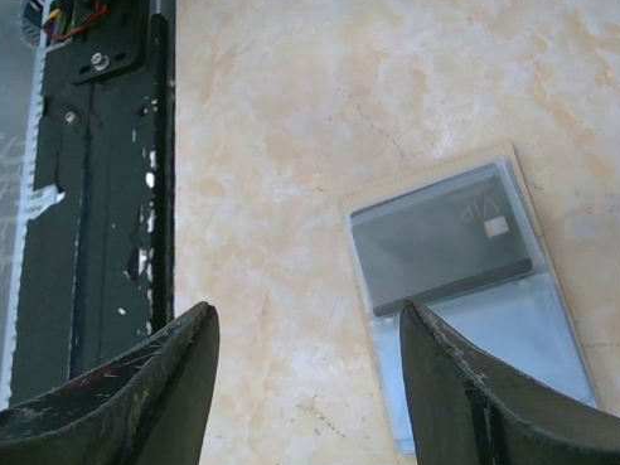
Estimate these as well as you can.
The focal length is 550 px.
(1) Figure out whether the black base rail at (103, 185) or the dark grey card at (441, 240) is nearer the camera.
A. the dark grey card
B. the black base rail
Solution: A
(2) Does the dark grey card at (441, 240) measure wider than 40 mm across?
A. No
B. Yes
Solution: B
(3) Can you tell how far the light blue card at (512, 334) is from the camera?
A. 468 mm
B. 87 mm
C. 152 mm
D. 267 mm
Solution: D
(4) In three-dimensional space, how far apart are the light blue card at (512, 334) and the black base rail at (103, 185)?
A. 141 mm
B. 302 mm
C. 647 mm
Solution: B
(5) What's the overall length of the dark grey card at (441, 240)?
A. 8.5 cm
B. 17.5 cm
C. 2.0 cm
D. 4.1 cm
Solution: A
